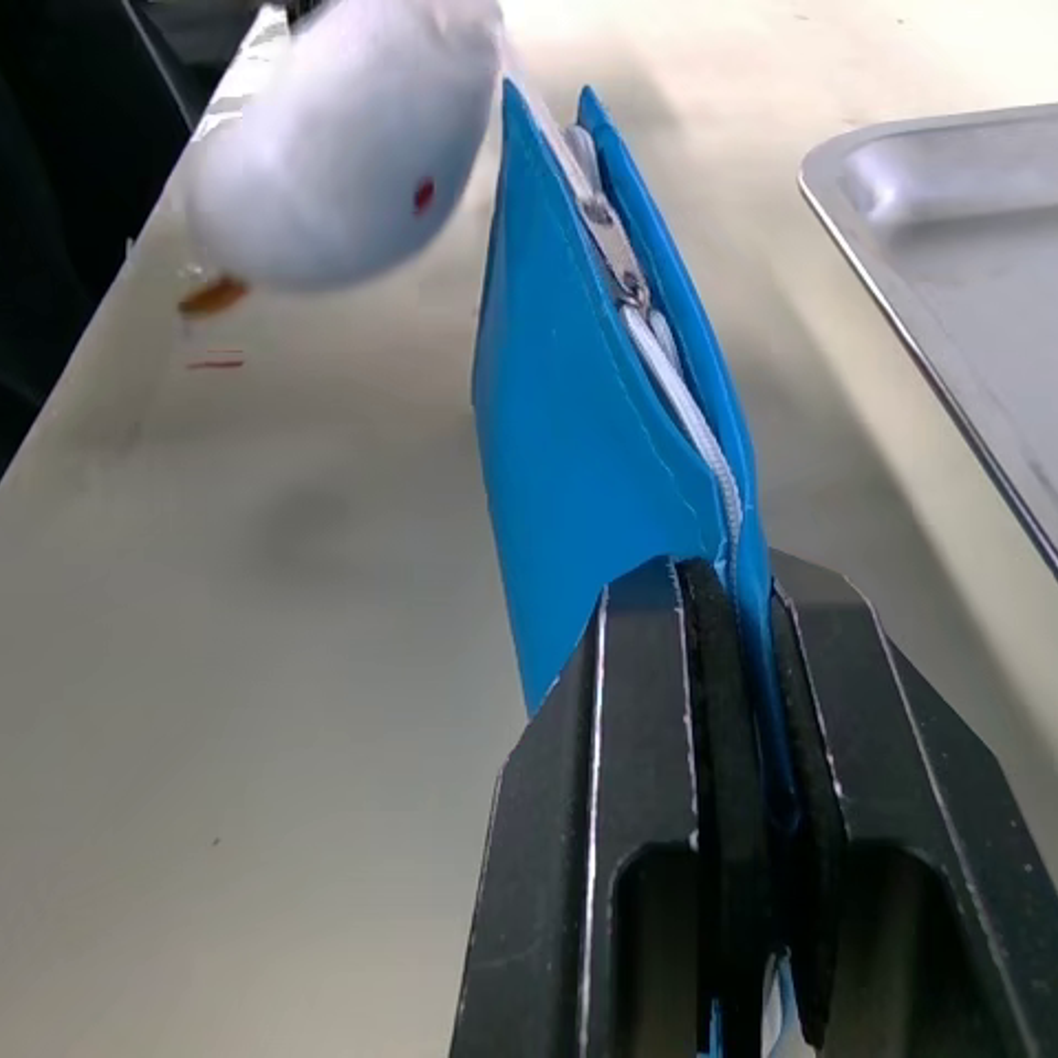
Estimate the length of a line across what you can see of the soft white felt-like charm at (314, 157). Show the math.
Actual size ≈ 5.4 cm
Endpoints: (192, 157), (474, 157)
Size in the image = 474 − 192 = 282 px
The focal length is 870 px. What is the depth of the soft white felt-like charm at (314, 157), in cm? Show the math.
Distance = focal length × actual size ÷ size in the image = 870 × 5.4 ÷ 282 = 16.7 cm
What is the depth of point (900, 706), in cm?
6.7
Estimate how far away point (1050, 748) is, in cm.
15.2
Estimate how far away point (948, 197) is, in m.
0.289
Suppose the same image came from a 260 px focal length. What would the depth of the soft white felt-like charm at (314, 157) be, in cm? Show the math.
Distance = focal length × actual size ÷ size in the image = 260 × 5.4 ÷ 282 = 5.0 cm
